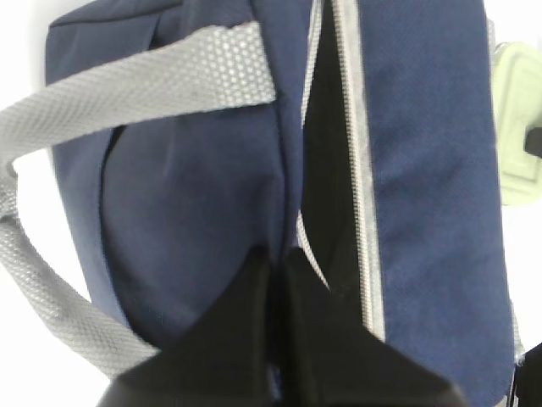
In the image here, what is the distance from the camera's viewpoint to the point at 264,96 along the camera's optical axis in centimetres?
10.6

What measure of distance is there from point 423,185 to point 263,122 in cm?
6.9

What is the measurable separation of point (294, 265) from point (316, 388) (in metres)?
0.05

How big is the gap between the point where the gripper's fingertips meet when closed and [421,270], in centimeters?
6.3

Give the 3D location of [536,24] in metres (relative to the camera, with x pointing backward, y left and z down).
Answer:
(-0.454, -0.288, -0.179)

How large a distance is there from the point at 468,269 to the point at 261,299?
10.9cm

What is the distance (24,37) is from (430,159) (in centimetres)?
25.9

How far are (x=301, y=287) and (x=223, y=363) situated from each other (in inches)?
1.32

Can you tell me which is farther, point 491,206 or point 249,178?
point 491,206

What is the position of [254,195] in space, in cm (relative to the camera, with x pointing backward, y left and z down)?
(-11.6, 0.5, 0.2)

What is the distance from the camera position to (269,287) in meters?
0.10

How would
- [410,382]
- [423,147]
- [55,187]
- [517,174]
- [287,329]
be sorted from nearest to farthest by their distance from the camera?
[410,382]
[287,329]
[423,147]
[55,187]
[517,174]

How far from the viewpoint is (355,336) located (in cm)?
7.4

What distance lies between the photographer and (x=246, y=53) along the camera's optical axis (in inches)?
4.04

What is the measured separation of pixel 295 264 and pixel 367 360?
4.1 cm

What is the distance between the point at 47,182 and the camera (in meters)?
0.28

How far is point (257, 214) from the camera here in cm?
11.6

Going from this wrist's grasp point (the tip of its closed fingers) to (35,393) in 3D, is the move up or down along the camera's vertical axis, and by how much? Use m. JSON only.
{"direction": "down", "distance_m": 0.106}

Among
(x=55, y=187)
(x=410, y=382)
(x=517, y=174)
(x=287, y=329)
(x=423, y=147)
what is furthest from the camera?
(x=517, y=174)

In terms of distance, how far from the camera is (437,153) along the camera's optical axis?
14.7 centimetres

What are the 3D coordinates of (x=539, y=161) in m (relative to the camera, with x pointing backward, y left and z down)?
(-0.401, -0.256, -0.027)

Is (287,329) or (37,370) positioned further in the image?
(37,370)

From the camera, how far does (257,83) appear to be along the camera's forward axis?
0.10 m

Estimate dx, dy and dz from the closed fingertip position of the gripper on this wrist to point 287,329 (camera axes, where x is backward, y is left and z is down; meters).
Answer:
(0.029, -0.001, -0.001)

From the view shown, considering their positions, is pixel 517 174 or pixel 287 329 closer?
pixel 287 329

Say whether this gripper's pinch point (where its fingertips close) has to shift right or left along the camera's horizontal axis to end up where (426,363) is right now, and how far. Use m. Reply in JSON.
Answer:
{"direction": "right", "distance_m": 0.056}

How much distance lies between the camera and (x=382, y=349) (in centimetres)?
7.0
